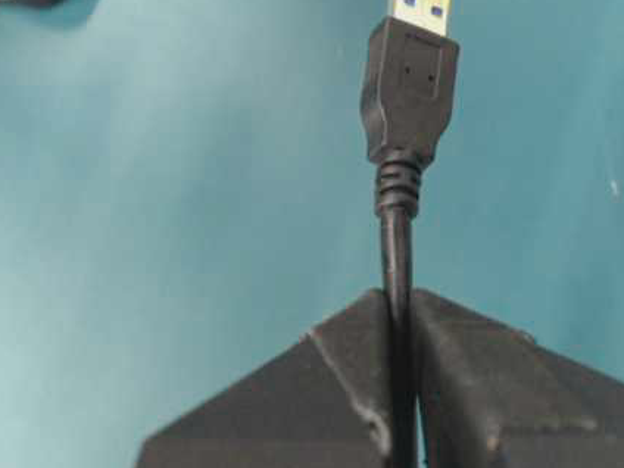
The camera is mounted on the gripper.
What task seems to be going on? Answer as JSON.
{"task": "gripping a USB cable"}
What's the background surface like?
A plain teal-blue surface
Next, the distance between the plug seen at <409, 69> and the spot at <599, 437>. (Unit: mm) A rough figure will do.
97 mm
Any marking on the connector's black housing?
It has a molded rectangular outline with two small dots inside.
Which sits in front relative to the camera, the spot at <599, 437> or the spot at <5, 109>?
the spot at <599, 437>
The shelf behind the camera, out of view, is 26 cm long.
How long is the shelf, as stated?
The shelf is stated to be 26 cm long.
